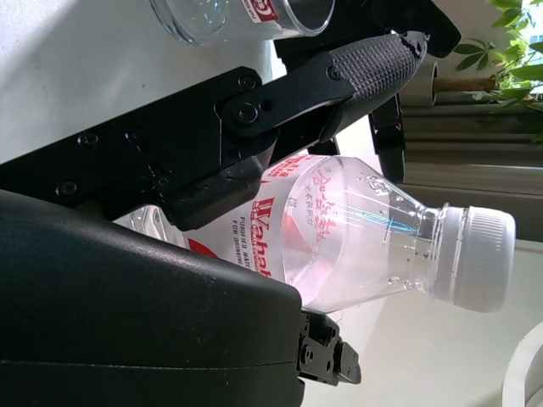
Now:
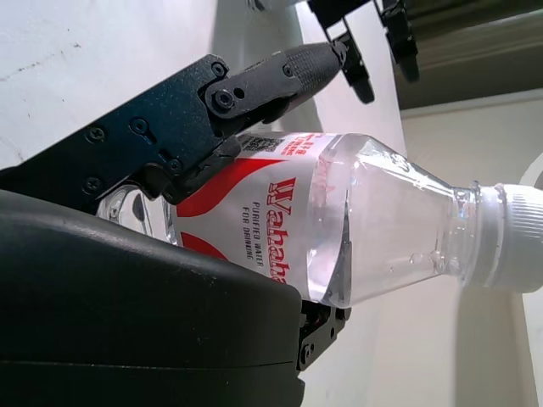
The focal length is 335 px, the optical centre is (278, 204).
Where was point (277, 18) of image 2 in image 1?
[231, 49]
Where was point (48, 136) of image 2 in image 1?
out of view
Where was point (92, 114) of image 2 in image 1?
out of view
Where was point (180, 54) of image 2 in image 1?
out of view
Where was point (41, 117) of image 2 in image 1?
out of view
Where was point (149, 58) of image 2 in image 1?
out of view
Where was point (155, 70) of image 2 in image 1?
out of view
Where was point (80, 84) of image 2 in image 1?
out of view
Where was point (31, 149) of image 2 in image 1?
out of view
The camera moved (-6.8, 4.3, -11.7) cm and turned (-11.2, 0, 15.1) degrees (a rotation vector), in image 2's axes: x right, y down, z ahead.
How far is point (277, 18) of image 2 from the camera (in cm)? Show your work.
In image 1: (231, 49)
Lens distortion: small
Corrected for the turn = (231, 49) rotated by (11.2, 0, -15.1) degrees = (173, -18)
Parallax in x = 173 − 277 = -104 px
Pixels from centre = 173 − 278 = -105 px
Depth = (focal length × move right − pixels from centre × move ahead) ÷ parallax = (335 × (-6.8) − (-105) × (-11.7)) ÷ (-104) = (-2278 − 1228.5) ÷ (-104) = -3506.5 ÷ (-104) = 33.7 cm
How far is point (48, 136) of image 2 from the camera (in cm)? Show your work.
In image 1: out of view, so can't triangulate
Depth by eye ≈ 14.6 cm
